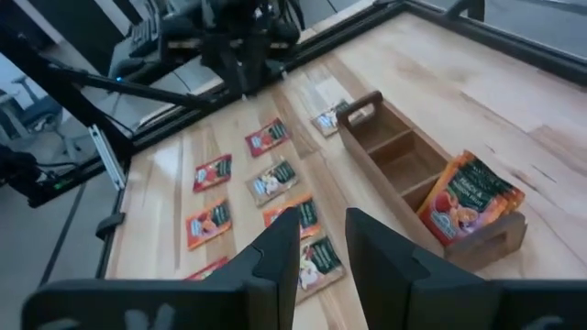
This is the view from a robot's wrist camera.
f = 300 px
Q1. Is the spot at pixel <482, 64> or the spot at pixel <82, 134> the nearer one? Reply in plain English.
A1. Should be the spot at pixel <482, 64>.

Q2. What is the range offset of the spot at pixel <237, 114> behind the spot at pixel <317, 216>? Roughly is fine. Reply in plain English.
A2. It's 260 millimetres deeper.

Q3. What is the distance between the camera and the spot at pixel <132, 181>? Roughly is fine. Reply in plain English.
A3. Maybe 634 millimetres.

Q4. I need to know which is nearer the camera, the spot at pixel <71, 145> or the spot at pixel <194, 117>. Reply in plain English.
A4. It's the spot at pixel <194, 117>.

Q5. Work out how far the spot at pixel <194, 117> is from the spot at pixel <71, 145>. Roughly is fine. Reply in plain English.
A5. Around 2933 millimetres, point to point.

